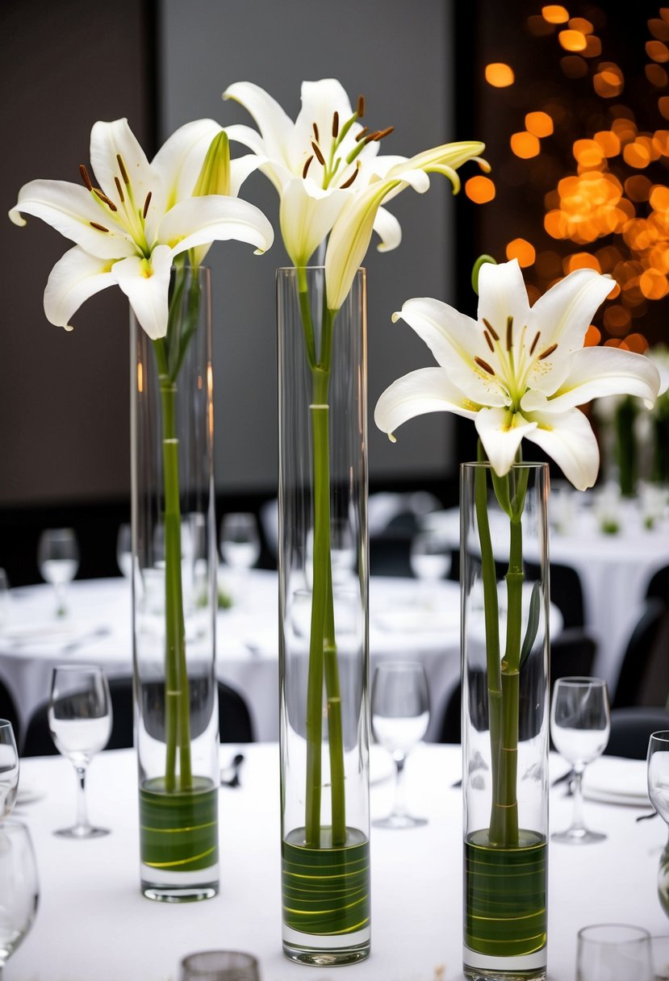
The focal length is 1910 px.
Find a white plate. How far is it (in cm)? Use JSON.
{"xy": [617, 781], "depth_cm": 224.4}
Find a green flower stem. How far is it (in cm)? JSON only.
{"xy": [322, 603], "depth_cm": 176.2}
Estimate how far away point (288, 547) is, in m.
1.78
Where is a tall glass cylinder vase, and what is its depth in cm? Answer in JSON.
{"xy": [322, 621], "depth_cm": 176.2}
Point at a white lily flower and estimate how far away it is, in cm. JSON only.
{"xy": [520, 369], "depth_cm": 167.2}
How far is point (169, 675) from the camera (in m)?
1.93
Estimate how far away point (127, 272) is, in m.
1.78
